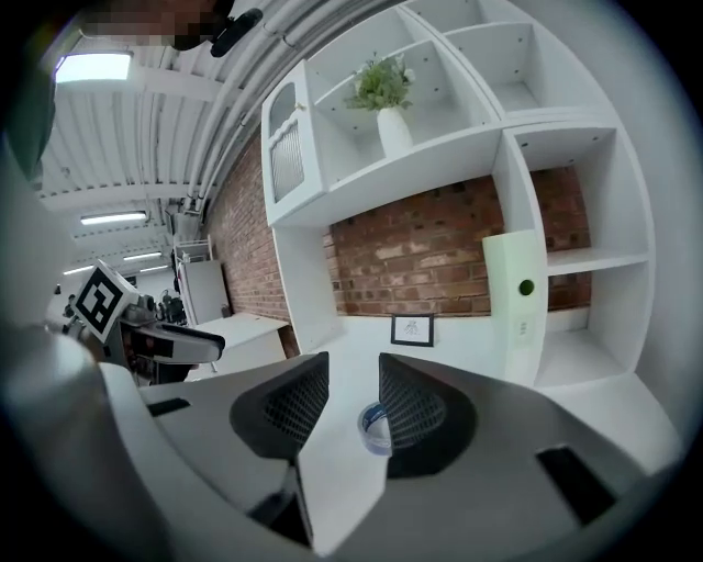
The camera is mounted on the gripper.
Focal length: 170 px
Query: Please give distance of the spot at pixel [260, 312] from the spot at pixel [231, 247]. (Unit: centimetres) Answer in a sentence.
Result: The segment joining the spot at pixel [260, 312] and the spot at pixel [231, 247] has a length of 97.2 centimetres.
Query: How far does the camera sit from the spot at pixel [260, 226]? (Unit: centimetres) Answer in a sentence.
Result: The estimated depth of the spot at pixel [260, 226] from the camera is 125.1 centimetres.
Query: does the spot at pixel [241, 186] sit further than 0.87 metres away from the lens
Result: Yes
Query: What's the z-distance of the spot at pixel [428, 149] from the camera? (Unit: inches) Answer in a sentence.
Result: The estimated depth of the spot at pixel [428, 149] from the camera is 10.1 inches.
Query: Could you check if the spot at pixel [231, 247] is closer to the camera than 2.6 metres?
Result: Yes
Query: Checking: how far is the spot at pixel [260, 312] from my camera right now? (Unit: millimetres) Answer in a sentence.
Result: The spot at pixel [260, 312] is at a depth of 1516 millimetres.
